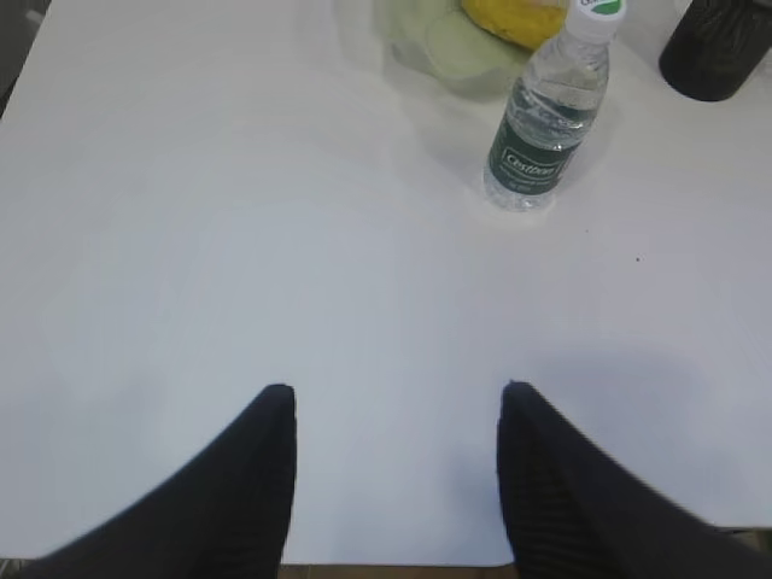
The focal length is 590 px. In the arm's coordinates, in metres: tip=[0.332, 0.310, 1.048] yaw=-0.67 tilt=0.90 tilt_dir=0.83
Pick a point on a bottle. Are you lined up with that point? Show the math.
Bottle: at (556, 97)
Going straight down, the gripper lands at: (347, 554)
Offset right in the picture ~ 0.119 m
Offset up in the picture ~ 0.257 m
Picture right, in the arm's axes = (cos(yaw), sin(yaw)) = (cos(-0.67), sin(-0.67)) = (0.784, -0.621)
Picture up, in the arm's axes = (-sin(yaw), cos(yaw)) = (0.621, 0.784)
Move = offset right * picture right + offset up * picture up = 0.119 * (0.784, -0.621) + 0.257 * (0.621, 0.784) = (0.253, 0.128) m
Target = tip + move = (0.332, 0.310) + (0.253, 0.128) = (0.585, 0.438) m
Distance to move = sqrt(0.253**2 + 0.128**2) = 0.284 m
Lined up (within 0.02 m)? 0.284 >= 0.02, so no
